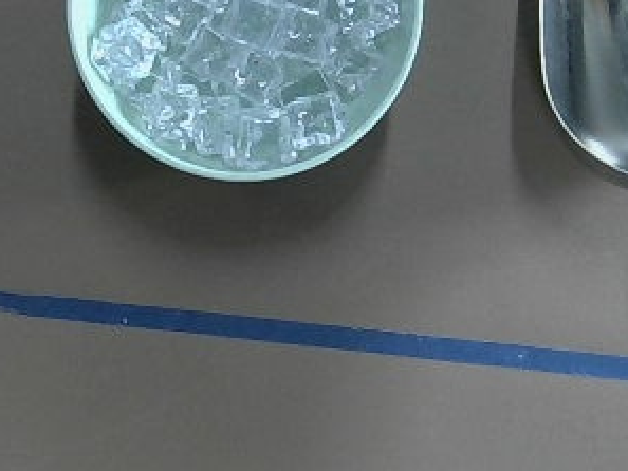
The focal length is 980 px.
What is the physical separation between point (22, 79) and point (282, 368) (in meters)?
0.170

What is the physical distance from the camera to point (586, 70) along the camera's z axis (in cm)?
39.7

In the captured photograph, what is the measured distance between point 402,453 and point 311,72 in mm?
164

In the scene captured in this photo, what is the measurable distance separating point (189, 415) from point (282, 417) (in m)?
0.040

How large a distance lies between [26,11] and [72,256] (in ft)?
0.361

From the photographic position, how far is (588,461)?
0.419m

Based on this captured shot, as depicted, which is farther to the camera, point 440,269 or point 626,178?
point 440,269

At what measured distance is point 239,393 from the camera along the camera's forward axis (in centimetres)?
41.8

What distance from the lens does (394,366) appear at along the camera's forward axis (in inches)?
16.51

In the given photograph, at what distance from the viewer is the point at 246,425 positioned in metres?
0.417

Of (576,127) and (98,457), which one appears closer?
(576,127)

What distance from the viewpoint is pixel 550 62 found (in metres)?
0.389

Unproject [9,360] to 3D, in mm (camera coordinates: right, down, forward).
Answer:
(-131, 54, 416)

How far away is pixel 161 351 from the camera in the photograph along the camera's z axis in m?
0.418

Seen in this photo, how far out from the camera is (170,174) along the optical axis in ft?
1.382

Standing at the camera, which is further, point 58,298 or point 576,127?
point 58,298

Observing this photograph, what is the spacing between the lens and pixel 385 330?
420 mm

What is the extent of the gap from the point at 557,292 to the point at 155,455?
7.26 inches

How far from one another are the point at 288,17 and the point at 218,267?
0.110 m

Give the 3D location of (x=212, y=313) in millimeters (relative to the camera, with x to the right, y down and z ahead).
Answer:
(-44, 34, 419)

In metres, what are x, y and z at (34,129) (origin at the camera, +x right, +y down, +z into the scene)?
(-0.122, -0.046, 0.421)
